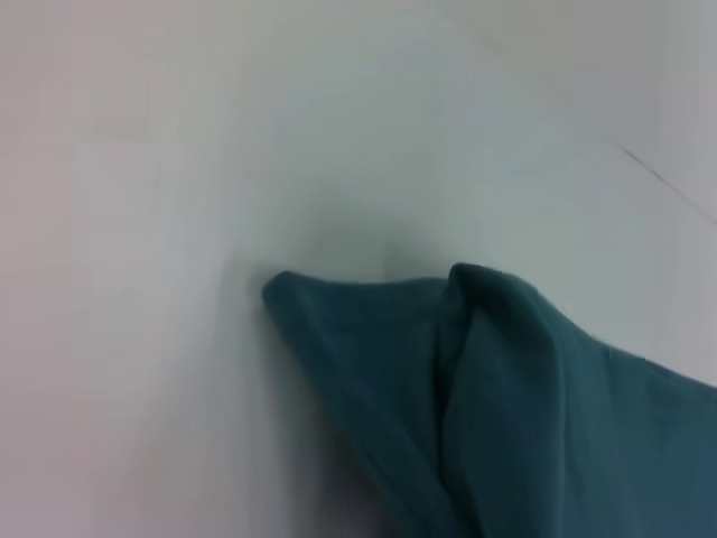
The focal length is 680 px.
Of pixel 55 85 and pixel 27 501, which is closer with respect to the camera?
pixel 27 501

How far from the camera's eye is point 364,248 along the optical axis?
0.271 meters

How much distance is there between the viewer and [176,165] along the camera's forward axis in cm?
22.6

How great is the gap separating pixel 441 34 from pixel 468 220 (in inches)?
4.06

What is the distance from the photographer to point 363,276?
0.872 ft

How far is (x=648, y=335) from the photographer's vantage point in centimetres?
39.0

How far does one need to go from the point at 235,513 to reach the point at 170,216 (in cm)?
9.4

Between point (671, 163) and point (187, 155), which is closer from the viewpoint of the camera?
point (187, 155)

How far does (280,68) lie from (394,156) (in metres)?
0.062

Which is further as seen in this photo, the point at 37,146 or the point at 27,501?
the point at 37,146

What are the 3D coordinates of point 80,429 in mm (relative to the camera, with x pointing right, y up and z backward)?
(-72, -41, -182)

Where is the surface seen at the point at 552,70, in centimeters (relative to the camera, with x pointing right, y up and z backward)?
(12.1, 12.3, -41.5)

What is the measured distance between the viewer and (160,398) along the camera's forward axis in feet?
0.653

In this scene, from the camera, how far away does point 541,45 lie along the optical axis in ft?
1.362

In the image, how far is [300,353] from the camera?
0.231 m

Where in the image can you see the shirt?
[525,404]

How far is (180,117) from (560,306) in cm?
20.8

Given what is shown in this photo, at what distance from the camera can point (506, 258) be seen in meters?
0.326
